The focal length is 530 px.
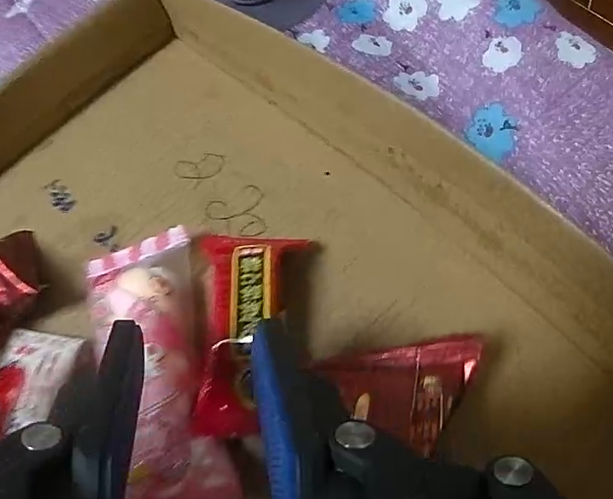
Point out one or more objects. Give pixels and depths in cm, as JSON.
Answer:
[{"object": "shallow cardboard box", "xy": [459, 152], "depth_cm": 14.8}, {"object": "red bar", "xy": [245, 297], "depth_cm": 15.5}, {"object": "pink cartoon packet", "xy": [154, 308], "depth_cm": 15.6}]

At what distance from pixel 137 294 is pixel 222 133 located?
84 mm

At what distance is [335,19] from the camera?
0.238 m

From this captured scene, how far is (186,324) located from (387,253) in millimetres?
69

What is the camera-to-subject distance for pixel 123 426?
8.6 cm

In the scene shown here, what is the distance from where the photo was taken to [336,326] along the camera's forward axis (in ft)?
0.546

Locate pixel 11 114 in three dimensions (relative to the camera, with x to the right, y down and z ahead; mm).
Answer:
(-138, -63, 214)

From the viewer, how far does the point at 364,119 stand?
174 mm

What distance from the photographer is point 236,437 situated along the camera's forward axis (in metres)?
0.145

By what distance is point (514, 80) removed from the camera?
0.600ft

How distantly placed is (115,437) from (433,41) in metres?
0.197

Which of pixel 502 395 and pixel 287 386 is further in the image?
pixel 502 395

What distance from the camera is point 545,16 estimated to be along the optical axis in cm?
18.6

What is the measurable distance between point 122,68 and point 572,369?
23.6 centimetres

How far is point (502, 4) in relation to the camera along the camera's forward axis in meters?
0.193

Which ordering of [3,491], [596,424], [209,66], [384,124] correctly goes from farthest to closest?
1. [209,66]
2. [384,124]
3. [596,424]
4. [3,491]

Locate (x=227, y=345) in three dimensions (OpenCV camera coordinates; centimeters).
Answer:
(-2.2, 2.8, 14.8)

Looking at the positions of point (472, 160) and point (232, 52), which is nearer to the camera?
point (472, 160)
